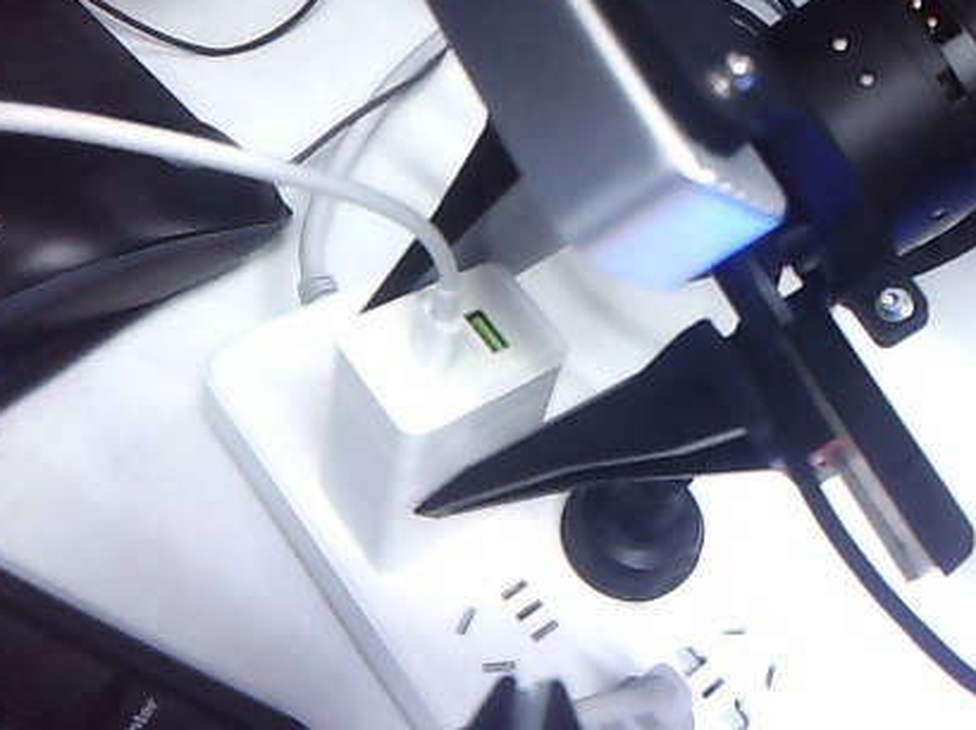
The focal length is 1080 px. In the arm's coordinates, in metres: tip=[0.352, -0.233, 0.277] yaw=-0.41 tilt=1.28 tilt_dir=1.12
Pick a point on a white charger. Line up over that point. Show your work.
White charger: pixel (428, 406)
Spot straight below the gripper: below the picture
Offset right in the picture: about -0.020 m
Offset up in the picture: about 0.095 m
Picture right, in the arm's axes = (cos(yaw), sin(yaw)) = (cos(-0.41), sin(-0.41)) = (0.917, -0.399)
Picture up, in the arm's axes = (-sin(yaw), cos(yaw)) = (0.399, 0.917)
Move = offset right * picture right + offset up * picture up = -0.020 * (0.917, -0.399) + 0.095 * (0.399, 0.917) = (0.020, 0.095) m
Target = tip + move = (0.352, -0.233) + (0.020, 0.095) = (0.372, -0.138) m
Length of the move = sqrt(0.020^2 + 0.095^2) = 0.097 m
Lined up before moving (within 0.02 m)? 0.097 >= 0.02, so no
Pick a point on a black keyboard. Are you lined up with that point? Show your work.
Black keyboard: pixel (3, 707)
Spot straight below the gripper: below the picture
Offset right in the picture: about -0.103 m
Offset up in the picture: about 0.051 m
Picture right, in the arm's axes = (cos(yaw), sin(yaw)) = (cos(-0.41), sin(-0.41)) = (0.917, -0.399)
Picture up, in the arm's axes = (-sin(yaw), cos(yaw)) = (0.399, 0.917)
Move = offset right * picture right + offset up * picture up = -0.103 * (0.917, -0.399) + 0.051 * (0.399, 0.917) = (-0.074, 0.088) m
Target = tip + move = (0.352, -0.233) + (-0.074, 0.088) = (0.278, -0.145) m
Length of the move = sqrt((-0.074)^2 + 0.088^2) = 0.115 m
Lined up (within 0.02 m)? 0.115 >= 0.02, so no
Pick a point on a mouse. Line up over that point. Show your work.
Mouse: pixel (34, 234)
Spot straight below the gripper: below the picture
Offset right in the picture: about -0.137 m
Offset up in the picture: about 0.169 m
Picture right, in the arm's axes = (cos(yaw), sin(yaw)) = (cos(-0.41), sin(-0.41)) = (0.917, -0.399)
Picture up, in the arm's axes = (-sin(yaw), cos(yaw)) = (0.399, 0.917)
Move = offset right * picture right + offset up * picture up = -0.137 * (0.917, -0.399) + 0.169 * (0.399, 0.917) = (-0.058, 0.210) m
Target = tip + move = (0.352, -0.233) + (-0.058, 0.210) = (0.294, -0.023) m
Length of the move = sqrt((-0.058)^2 + 0.210^2) = 0.218 m
Lined up before moving (within 0.02 m)? 0.218 >= 0.02, so no
